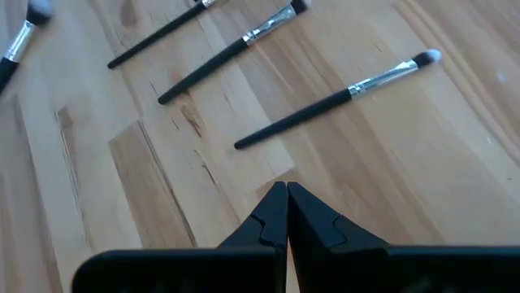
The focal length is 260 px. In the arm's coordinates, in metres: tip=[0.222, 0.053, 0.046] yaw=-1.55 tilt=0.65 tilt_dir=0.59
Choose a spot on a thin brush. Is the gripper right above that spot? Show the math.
Thin brush: at (42, 17)
Going straight down, the gripper lands at: (318, 192)
Error right in the image ≈ -0.276 m
Error up in the image ≈ 0.177 m
Image right, in the arm's axes = (cos(yaw), sin(yaw)) = (cos(-1.55), sin(-1.55)) = (0.021, -1.000)
Image up, in the arm's axes = (-sin(yaw), cos(yaw)) = (1.000, 0.021)
Move = error right × image right + error up × image up = -0.276 × (0.021, -1.000) + 0.177 × (1.000, 0.021) = (0.171, 0.280) m
Target = tip + move = (0.222, 0.053) + (0.171, 0.280) = (0.393, 0.333) m
Length of the move = √(0.171² + 0.280²) = 0.328 m
Lined up (within 0.02 m)? 0.328 ≥ 0.02, so no
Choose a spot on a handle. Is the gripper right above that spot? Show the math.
Handle: at (342, 97)
Going straight down, the gripper lands at: (318, 192)
Error right in the image ≈ 0.017 m
Error up in the image ≈ 0.058 m
Image right, in the arm's axes = (cos(yaw), sin(yaw)) = (cos(-1.55), sin(-1.55)) = (0.021, -1.000)
Image up, in the arm's axes = (-sin(yaw), cos(yaw)) = (1.000, 0.021)
Move = error right × image right + error up × image up = 0.017 × (0.021, -1.000) + 0.058 × (1.000, 0.021) = (0.058, -0.016) m
Target = tip + move = (0.222, 0.053) + (0.058, -0.016) = (0.280, 0.037) m
Length of the move = √(0.058² + (-0.016)²) = 0.060 m
Lined up (within 0.02 m)? 0.060 ≥ 0.02, so no
